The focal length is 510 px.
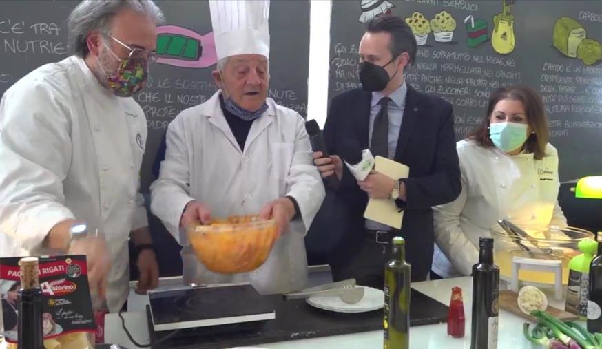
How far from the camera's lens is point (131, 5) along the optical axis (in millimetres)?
1574

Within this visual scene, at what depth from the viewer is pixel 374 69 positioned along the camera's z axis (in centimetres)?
196

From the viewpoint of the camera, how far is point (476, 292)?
3.37 ft

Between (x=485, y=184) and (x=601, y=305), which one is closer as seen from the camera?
(x=601, y=305)

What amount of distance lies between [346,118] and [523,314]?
97 cm

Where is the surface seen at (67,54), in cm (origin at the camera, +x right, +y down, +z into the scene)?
(-100, -52, 220)

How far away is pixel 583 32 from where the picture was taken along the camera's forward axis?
338 centimetres

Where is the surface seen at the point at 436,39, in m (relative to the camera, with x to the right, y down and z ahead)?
(0.78, -0.78, 2.95)

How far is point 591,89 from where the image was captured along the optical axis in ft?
11.3

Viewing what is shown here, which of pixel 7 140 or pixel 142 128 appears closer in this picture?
pixel 7 140

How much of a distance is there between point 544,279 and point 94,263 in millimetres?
1192

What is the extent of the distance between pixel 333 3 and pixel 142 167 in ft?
4.16

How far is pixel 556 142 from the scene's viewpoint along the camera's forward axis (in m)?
3.37

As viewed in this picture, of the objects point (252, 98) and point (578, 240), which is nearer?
point (578, 240)

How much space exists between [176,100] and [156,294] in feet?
4.04

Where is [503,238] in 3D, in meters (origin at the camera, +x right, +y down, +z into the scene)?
(0.60, 0.19, 1.53)

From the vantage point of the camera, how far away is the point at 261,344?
46.9 inches

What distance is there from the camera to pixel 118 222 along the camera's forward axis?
1605mm

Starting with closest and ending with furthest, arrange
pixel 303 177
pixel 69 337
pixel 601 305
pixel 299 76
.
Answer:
pixel 69 337
pixel 601 305
pixel 303 177
pixel 299 76

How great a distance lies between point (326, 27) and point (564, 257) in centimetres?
168

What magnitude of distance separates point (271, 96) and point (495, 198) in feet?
3.78

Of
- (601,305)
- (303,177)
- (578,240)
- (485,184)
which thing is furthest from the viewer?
(485,184)

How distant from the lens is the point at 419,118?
1.97 metres
